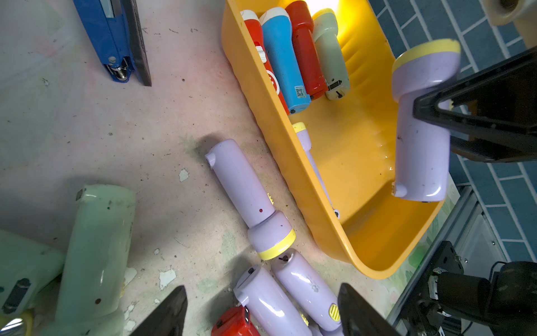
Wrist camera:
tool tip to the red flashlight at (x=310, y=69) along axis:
22.1 cm
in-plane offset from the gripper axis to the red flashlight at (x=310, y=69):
6.4 cm right; 9.8 cm up
